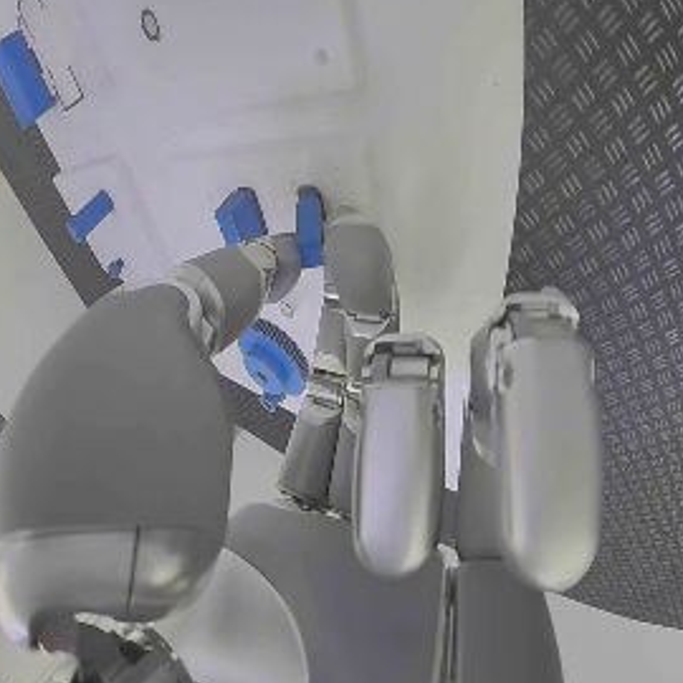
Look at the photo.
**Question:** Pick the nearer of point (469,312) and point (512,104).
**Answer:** Point (512,104)

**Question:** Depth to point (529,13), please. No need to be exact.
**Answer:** 7 centimeters

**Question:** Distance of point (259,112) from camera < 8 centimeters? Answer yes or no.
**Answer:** No

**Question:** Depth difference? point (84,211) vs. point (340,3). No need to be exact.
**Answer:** 11 centimeters

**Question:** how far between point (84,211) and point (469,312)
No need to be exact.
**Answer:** 25 centimeters

